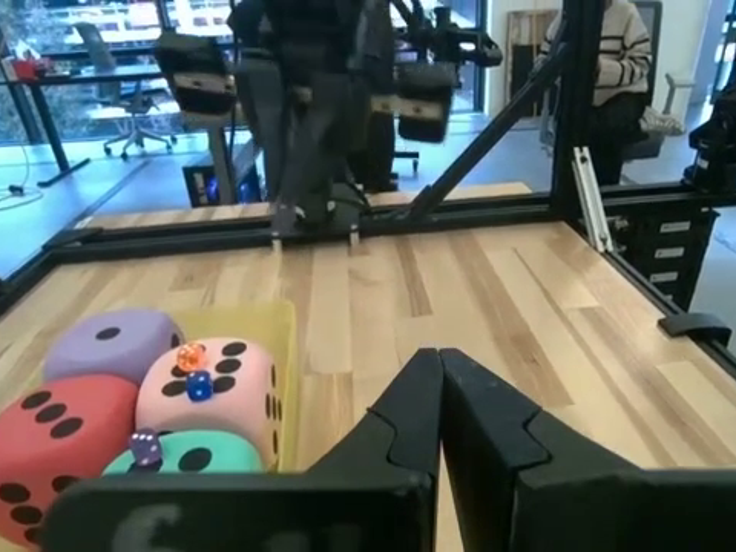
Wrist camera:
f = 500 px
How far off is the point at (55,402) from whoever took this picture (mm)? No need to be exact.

318mm

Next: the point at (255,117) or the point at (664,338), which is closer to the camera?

the point at (255,117)

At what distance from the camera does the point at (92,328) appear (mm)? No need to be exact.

394mm

